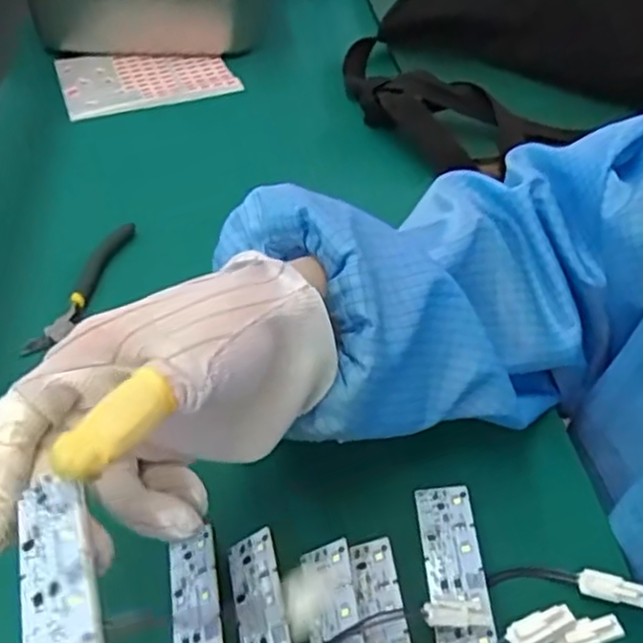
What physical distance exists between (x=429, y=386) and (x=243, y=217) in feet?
0.375

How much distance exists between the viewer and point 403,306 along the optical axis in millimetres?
297

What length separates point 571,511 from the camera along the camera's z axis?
0.373m

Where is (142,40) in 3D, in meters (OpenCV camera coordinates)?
(-0.172, -0.267, 0.675)

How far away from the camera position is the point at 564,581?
0.320 m

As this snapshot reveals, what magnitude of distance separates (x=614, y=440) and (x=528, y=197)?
135 mm

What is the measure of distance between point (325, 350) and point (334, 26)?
55.8 cm

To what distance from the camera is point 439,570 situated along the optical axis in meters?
0.315

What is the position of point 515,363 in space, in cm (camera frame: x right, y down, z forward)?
(9.8, 2.1, 37.1)

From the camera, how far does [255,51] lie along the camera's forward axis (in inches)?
27.28

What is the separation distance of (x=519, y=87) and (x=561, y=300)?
1.128 ft

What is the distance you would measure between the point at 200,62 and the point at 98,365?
51.1 cm

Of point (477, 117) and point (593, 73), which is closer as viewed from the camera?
point (477, 117)

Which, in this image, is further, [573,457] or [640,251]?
[573,457]

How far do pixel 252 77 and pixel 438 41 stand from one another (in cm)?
17.1

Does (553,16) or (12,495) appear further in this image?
(553,16)

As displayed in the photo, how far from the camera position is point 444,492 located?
0.342m

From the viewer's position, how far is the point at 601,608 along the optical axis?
310mm

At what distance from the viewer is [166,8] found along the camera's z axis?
0.650 m

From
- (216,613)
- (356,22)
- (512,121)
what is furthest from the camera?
(356,22)

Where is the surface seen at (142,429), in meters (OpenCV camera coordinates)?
(-0.058, 0.034, 0.225)

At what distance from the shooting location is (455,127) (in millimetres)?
579

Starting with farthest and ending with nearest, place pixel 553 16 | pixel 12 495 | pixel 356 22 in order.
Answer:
pixel 356 22 → pixel 553 16 → pixel 12 495
